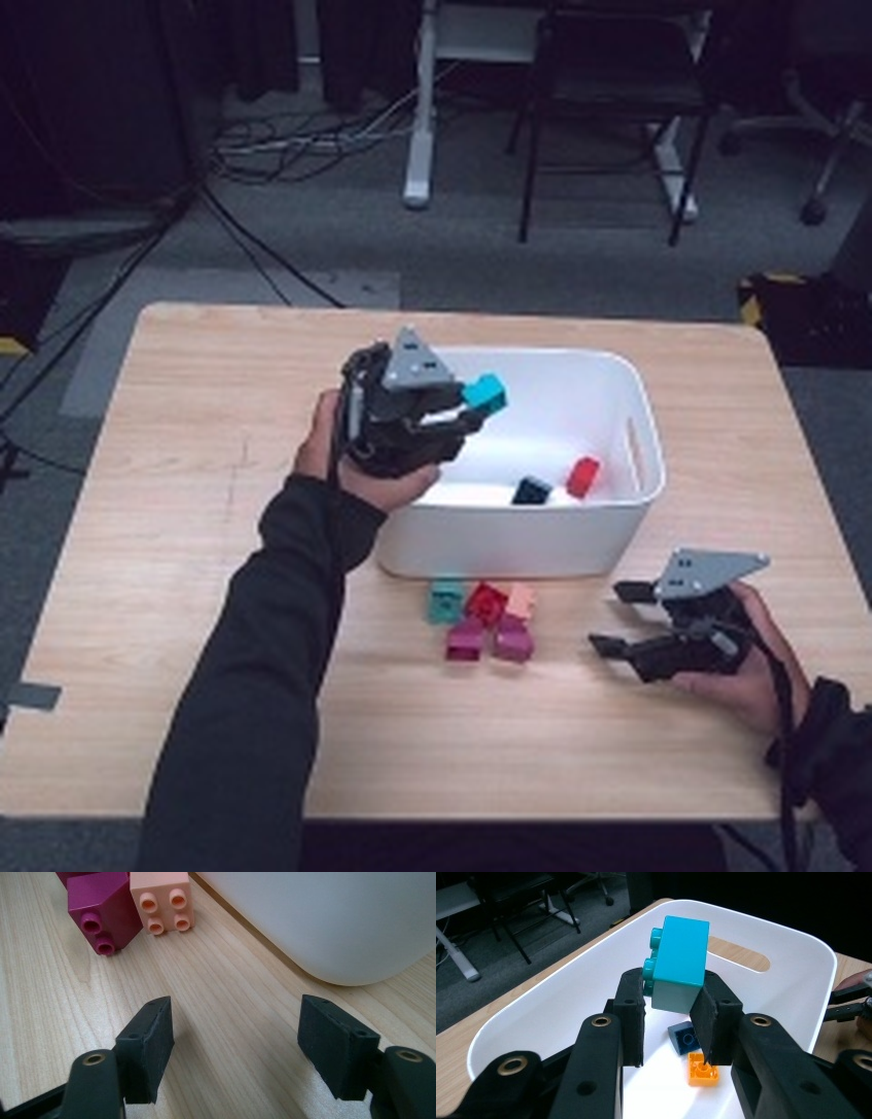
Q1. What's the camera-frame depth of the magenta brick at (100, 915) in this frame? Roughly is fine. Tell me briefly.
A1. Maybe 114 mm.

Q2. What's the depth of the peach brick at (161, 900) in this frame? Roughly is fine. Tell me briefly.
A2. Maybe 124 mm.

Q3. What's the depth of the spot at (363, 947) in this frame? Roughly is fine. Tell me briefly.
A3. Maybe 89 mm.

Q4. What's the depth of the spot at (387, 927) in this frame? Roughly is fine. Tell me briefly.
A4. Maybe 81 mm.

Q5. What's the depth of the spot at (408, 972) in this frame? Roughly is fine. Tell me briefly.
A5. Maybe 128 mm.

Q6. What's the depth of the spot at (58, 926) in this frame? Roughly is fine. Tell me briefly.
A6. Maybe 148 mm.

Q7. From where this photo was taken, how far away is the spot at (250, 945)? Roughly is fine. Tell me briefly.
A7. 138 mm.

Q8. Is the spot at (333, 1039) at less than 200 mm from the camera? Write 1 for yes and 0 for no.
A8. 1

